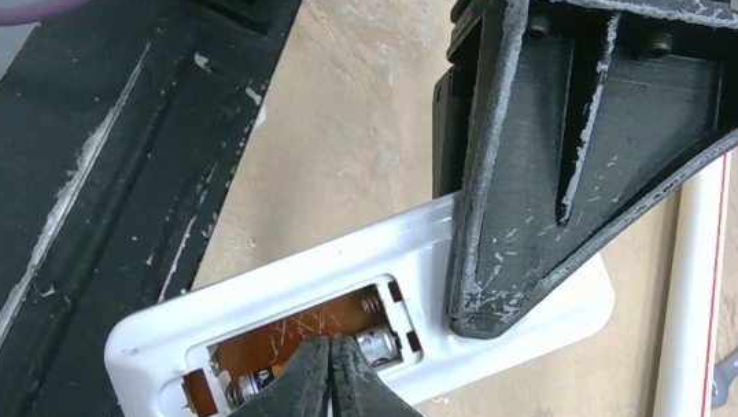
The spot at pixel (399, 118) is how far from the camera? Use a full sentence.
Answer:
Looking through the camera, the spot at pixel (399, 118) is about 33.2 centimetres away.
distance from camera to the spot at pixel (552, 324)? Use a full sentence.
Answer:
The spot at pixel (552, 324) lies at roughly 15.5 centimetres from the camera.
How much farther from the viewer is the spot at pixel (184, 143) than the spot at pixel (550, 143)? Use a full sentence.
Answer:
The depth gap between the spot at pixel (550, 143) and the farther spot at pixel (184, 143) is 13.3 centimetres.
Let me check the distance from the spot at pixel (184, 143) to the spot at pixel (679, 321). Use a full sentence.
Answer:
The straight-line distance between the spot at pixel (184, 143) and the spot at pixel (679, 321) is 27.7 centimetres.
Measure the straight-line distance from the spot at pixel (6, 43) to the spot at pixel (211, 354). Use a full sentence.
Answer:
The spot at pixel (211, 354) lies at a distance from the spot at pixel (6, 43) of about 20.1 centimetres.
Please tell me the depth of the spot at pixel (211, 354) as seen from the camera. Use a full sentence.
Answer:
Measured from the camera, the spot at pixel (211, 354) is 14.6 centimetres away.
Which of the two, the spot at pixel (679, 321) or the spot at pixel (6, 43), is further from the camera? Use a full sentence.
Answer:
Of the two, the spot at pixel (679, 321) and the spot at pixel (6, 43), the farther is the spot at pixel (679, 321).
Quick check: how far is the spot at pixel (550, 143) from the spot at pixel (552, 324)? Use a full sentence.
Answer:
In the real scene, the spot at pixel (550, 143) and the spot at pixel (552, 324) are separated by 4.7 centimetres, point to point.
